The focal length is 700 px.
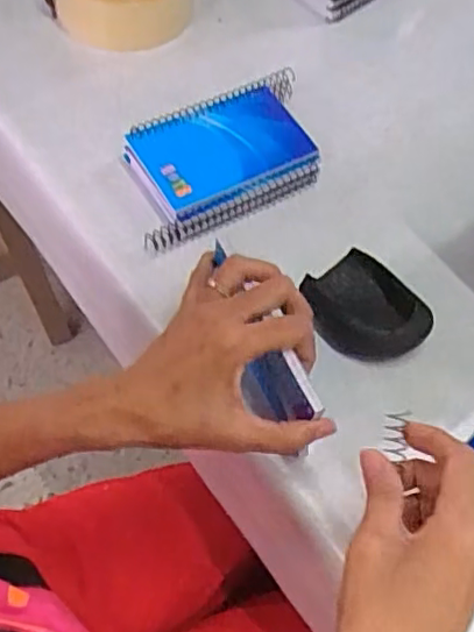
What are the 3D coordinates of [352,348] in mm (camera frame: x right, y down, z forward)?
(81, 23, 488)

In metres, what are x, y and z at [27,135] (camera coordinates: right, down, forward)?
(-0.168, -0.144, 0.566)

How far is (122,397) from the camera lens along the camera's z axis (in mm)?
402

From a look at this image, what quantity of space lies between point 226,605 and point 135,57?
1.586 feet

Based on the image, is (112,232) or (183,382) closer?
(183,382)

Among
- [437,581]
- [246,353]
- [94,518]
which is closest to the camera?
[437,581]

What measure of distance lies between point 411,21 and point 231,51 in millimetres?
175

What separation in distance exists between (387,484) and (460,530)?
0.051 m

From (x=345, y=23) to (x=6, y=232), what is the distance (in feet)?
2.324

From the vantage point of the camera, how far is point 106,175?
541 millimetres

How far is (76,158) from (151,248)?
106 mm

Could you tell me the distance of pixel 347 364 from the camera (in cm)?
48.4

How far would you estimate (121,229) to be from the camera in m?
0.513

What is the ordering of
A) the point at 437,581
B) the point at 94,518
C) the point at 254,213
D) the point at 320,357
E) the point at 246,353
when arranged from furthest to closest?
the point at 94,518 → the point at 254,213 → the point at 320,357 → the point at 246,353 → the point at 437,581

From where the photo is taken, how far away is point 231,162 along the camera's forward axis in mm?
521

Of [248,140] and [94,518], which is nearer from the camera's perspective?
[248,140]

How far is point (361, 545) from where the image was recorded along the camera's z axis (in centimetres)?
32.1

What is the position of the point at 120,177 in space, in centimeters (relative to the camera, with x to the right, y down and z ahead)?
(-8.9, -10.6, 53.9)

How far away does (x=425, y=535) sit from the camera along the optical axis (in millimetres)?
315

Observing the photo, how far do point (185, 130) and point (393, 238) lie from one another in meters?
0.180

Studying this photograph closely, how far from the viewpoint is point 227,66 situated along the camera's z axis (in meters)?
0.587

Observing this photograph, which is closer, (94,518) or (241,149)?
(241,149)

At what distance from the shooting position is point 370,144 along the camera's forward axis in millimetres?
587
